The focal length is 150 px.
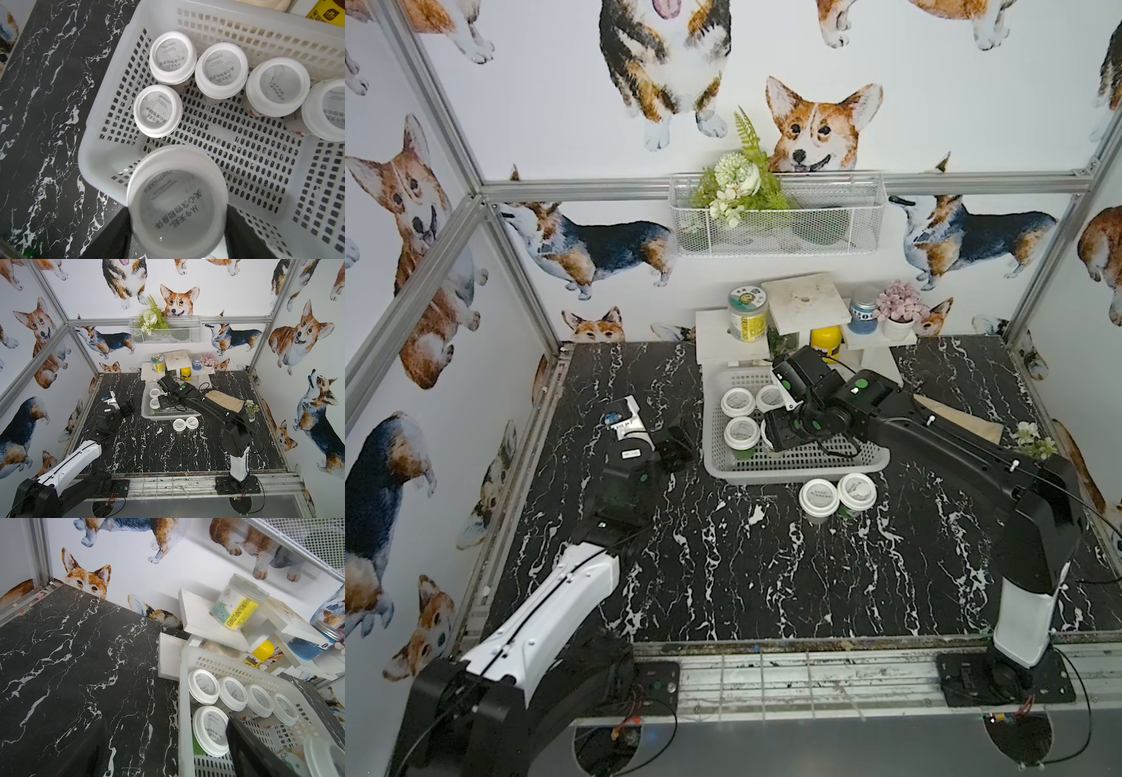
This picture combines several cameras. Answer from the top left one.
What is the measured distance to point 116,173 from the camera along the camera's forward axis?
0.682ft

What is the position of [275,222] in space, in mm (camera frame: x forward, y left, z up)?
(224, -166, -139)

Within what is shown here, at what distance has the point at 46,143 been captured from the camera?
1.093 ft

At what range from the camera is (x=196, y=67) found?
210 millimetres

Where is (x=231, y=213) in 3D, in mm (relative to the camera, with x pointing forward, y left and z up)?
(85, -36, -47)

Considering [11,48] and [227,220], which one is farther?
[11,48]

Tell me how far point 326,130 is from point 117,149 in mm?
285

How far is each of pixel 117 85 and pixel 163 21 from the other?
120 mm

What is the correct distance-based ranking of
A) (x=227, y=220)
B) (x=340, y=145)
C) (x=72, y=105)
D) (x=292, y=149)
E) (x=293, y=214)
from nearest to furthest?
(x=227, y=220) → (x=340, y=145) → (x=293, y=214) → (x=292, y=149) → (x=72, y=105)

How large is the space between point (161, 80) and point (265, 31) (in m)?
0.15

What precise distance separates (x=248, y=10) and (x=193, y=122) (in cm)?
16.6

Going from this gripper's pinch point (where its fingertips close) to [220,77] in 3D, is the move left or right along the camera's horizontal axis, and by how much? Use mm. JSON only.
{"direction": "right", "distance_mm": 61}

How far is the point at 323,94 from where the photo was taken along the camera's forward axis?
0.556 ft

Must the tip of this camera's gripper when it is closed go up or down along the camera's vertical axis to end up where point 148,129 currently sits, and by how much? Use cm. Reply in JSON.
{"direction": "up", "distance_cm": 5.1}

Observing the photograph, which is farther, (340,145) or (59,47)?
(59,47)

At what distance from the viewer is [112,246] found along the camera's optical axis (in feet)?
0.21

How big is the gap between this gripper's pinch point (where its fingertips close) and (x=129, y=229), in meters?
0.03

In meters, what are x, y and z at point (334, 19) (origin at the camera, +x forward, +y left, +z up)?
(0.197, -0.229, 0.145)

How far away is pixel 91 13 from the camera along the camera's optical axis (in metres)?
0.36

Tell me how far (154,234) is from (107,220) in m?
0.25

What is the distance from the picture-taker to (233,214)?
0.277ft

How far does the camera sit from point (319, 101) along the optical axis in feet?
0.55

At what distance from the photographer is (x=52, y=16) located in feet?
1.25

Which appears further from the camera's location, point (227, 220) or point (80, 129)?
point (80, 129)

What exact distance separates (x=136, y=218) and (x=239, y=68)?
0.645ft

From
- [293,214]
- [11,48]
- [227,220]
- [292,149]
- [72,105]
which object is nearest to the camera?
[227,220]

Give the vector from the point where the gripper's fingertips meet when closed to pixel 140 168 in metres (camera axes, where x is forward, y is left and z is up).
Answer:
(0.001, 0.025, 0.028)
